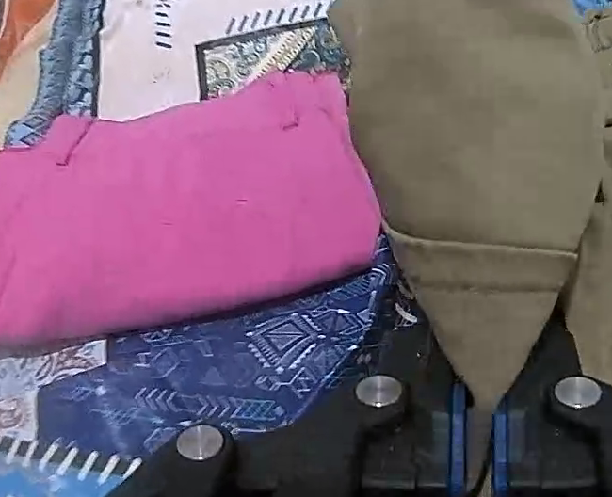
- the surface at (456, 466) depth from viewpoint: 2.9 in
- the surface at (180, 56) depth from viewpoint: 17.3 in
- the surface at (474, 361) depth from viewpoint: 3.4 in
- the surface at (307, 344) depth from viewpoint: 9.8 in
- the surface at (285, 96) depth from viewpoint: 14.1 in
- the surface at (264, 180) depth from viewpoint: 12.6 in
